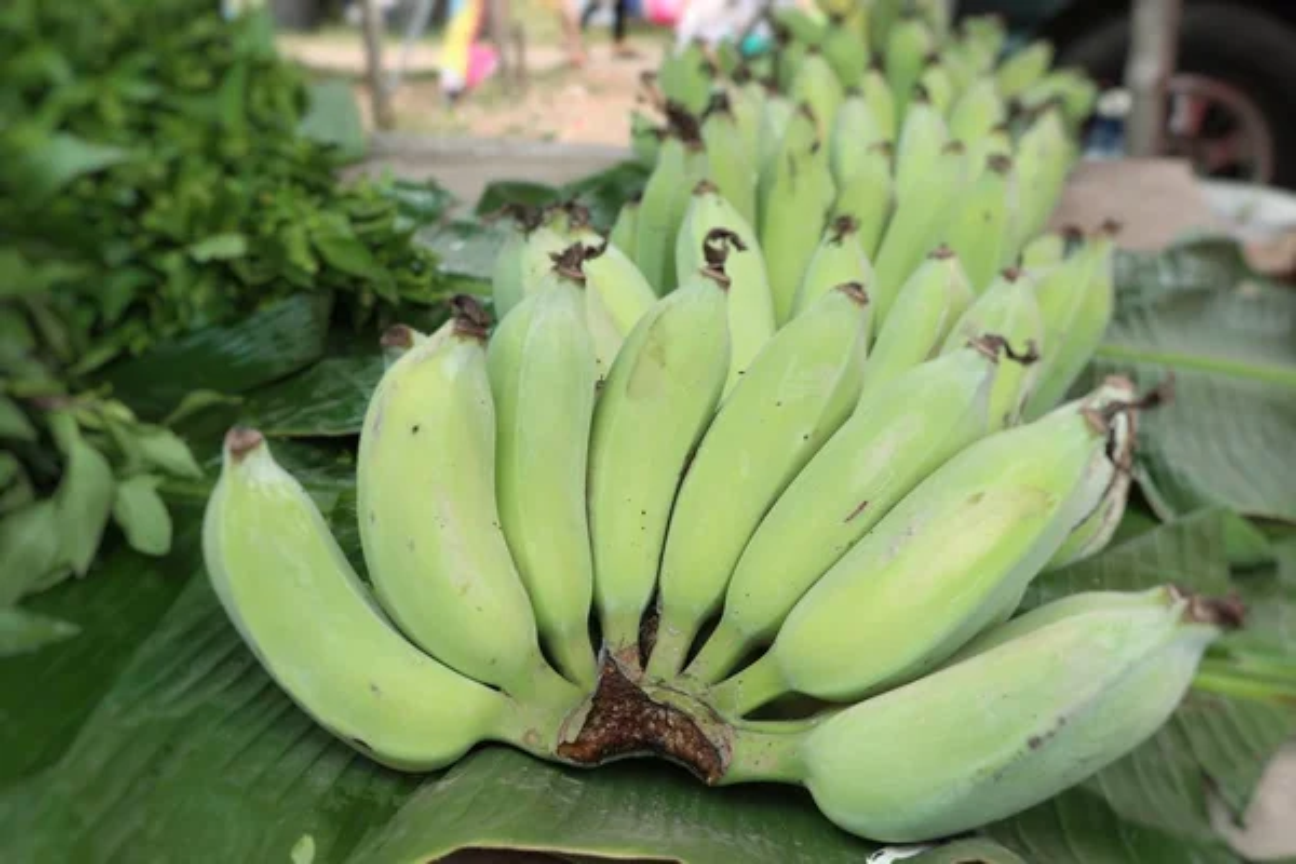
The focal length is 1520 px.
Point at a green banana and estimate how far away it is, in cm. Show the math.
Pixel: (1003, 722)
Endpoints: (739, 770), (1219, 631)
Apparent size = √((1219 − 739)² + (770 − 631)²) = 500 px
Real size ≈ 13.5 cm
Depth = focal length × real size / apparent size = 1520 × 13.5 / 500 = 41.0 cm
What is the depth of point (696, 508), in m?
0.48
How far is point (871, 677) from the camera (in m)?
0.45
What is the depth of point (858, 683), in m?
0.45
